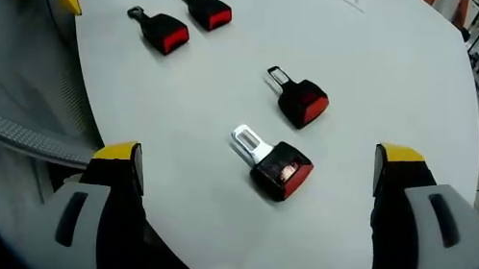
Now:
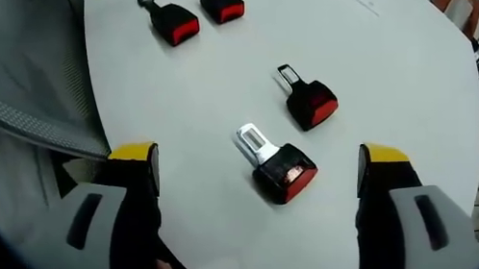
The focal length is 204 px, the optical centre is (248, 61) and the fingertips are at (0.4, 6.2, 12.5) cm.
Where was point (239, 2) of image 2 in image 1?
[226, 8]
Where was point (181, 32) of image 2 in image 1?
[171, 40]
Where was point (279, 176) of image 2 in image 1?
[276, 173]
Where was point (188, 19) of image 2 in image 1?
[177, 28]
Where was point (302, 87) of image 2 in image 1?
[292, 87]
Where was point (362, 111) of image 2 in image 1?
[353, 107]
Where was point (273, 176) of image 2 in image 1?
[270, 174]
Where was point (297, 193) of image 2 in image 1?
[294, 190]
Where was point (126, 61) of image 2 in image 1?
[119, 71]
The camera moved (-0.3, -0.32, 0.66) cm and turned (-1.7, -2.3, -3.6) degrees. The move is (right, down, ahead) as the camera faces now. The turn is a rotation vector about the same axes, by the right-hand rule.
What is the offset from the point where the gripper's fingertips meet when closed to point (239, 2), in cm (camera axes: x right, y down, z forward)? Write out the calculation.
Same point in image 1: (226, 8)
Lens distortion: small
Without the rotation = (226, 8) rotated by (1.7, 2.3, 3.6) degrees = (238, 1)
Parallax in x = 238 - 239 = -1 px, too small to triangulate
Depth by eye ≈ 33.4 cm
Right of the camera ≈ -1.5 cm
Down from the camera ≈ -10.1 cm
From the fingertips = (right, down, depth) - fingertips = (-1.5, -10.1, 33.4) - (0.4, 6.2, 12.5) = (-1.9, -16.3, 20.9) cm
Between the fingers? no
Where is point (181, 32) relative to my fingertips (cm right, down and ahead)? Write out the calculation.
Same point in image 1: (171, 40)
Lens distortion: small
Without the rotation = (171, 40) rotated by (1.7, 2.3, 3.6) degrees = (182, 30)
Parallax in y = 30 - 32 = -2 px, too small to triangulate
Depth by eye ≈ 27.5 cm
Right of the camera ≈ -9.4 cm
Down from the camera ≈ -4.2 cm
From the fingertips = (right, down, depth) - fingertips = (-9.4, -4.2, 27.5) - (0.4, 6.2, 12.5) = (-9.8, -10.4, 15.0) cm
Between the fingers? no
